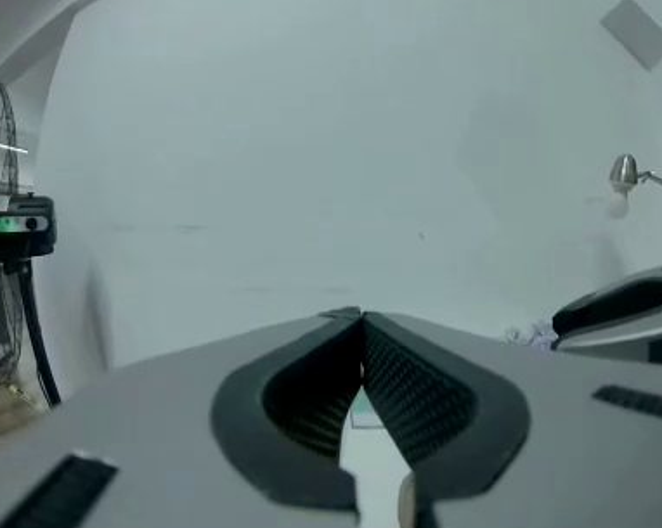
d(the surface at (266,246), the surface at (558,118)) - 78cm.
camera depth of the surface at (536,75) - 41cm.
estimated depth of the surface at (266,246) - 61cm.
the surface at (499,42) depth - 41cm.
